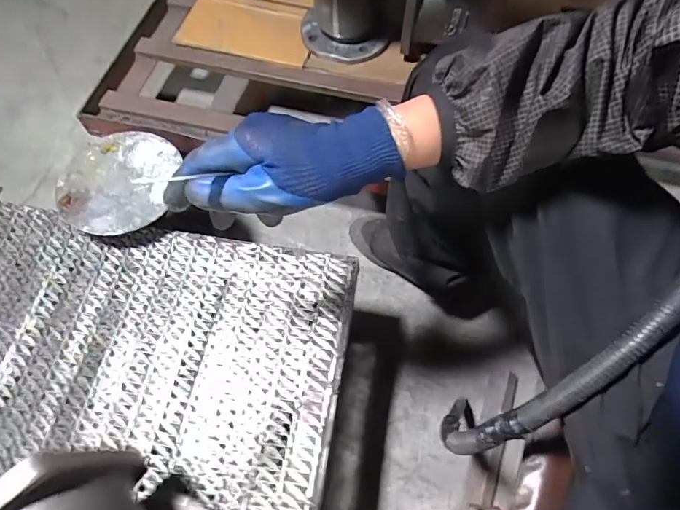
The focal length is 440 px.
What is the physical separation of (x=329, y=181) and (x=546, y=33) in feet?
0.56

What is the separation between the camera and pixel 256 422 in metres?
0.50

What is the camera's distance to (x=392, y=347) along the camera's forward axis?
0.74 m

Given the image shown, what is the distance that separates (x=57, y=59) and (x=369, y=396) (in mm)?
1060

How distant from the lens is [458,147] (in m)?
0.31

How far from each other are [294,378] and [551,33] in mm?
419

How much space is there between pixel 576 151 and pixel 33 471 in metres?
0.43

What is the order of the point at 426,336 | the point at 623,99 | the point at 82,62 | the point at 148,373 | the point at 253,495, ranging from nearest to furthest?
the point at 623,99 → the point at 253,495 → the point at 148,373 → the point at 426,336 → the point at 82,62

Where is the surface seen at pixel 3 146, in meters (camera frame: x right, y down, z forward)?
(-0.705, -0.228, 0.902)

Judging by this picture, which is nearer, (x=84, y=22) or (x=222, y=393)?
(x=222, y=393)

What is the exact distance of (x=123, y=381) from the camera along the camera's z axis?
523mm

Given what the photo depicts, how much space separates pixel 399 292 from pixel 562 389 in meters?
0.44

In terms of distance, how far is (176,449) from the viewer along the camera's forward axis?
48.9 centimetres

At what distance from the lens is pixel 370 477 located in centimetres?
65.3

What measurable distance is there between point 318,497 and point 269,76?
0.72m

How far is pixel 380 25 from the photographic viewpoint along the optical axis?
0.88m

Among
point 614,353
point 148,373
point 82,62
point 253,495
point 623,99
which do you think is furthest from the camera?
point 82,62

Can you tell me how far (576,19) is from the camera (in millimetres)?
282

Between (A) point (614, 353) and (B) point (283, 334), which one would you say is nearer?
(A) point (614, 353)

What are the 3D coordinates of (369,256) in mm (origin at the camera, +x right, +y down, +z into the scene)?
(52, 3, 805)

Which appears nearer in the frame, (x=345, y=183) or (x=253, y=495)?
(x=345, y=183)

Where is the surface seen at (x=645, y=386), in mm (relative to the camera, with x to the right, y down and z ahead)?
(222, 95, 331)

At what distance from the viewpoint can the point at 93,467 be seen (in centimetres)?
34.5
